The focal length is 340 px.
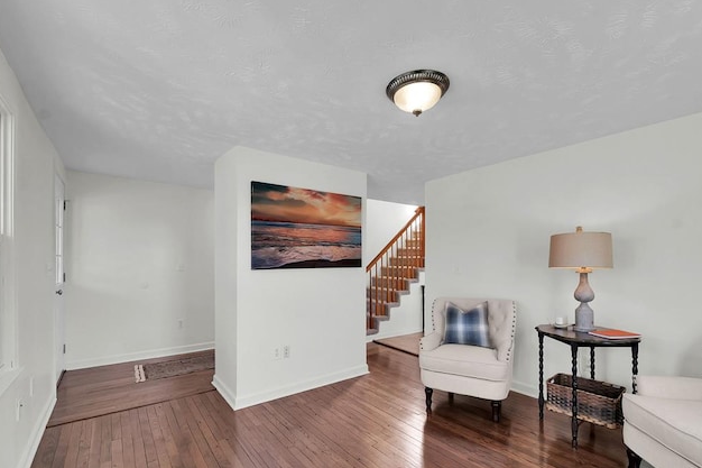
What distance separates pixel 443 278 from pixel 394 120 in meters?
2.23

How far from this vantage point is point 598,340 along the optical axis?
7.65 feet

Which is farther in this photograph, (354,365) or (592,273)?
(354,365)

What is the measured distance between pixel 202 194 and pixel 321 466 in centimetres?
389

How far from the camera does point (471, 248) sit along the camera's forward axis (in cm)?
375

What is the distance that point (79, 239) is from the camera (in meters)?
3.97

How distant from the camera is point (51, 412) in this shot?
110 inches

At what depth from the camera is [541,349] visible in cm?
279

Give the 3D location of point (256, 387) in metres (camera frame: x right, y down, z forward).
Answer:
(-0.85, 1.37, 3.04)

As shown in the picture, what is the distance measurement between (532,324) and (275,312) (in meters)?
2.43

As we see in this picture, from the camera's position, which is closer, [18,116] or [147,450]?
[18,116]

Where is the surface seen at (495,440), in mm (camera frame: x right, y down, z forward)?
(1021, 1463, 2419)

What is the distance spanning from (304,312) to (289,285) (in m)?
0.32

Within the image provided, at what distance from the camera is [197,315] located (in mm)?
4724

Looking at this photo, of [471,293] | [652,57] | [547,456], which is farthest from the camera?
[471,293]

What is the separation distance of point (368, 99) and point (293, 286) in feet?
6.28

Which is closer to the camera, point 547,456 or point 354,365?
point 547,456

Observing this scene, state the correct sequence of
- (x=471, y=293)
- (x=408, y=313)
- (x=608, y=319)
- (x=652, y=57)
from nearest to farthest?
(x=652, y=57), (x=608, y=319), (x=471, y=293), (x=408, y=313)

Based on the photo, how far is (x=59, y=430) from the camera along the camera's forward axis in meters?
2.56

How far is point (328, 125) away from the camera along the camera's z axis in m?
2.51

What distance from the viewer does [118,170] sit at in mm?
3856

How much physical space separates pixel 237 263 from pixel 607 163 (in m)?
3.21

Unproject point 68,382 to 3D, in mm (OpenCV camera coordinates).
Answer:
(-2893, 1517, 3496)
